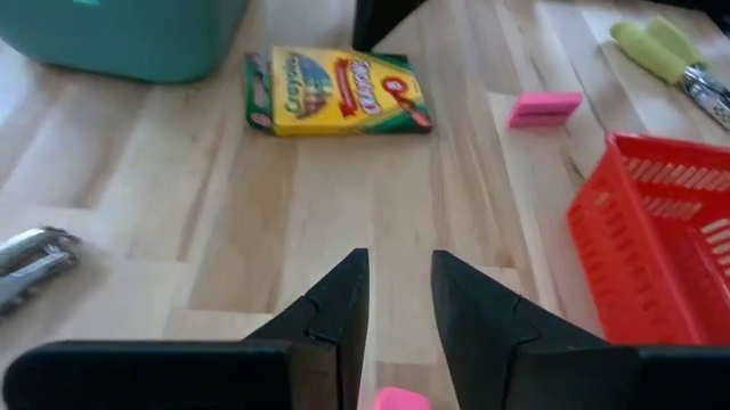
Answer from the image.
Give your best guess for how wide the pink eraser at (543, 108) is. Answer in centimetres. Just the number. 2.6
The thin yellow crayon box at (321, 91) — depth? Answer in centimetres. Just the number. 26.0
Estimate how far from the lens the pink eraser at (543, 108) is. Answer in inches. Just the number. 11.0
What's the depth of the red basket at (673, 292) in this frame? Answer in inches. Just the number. 5.9
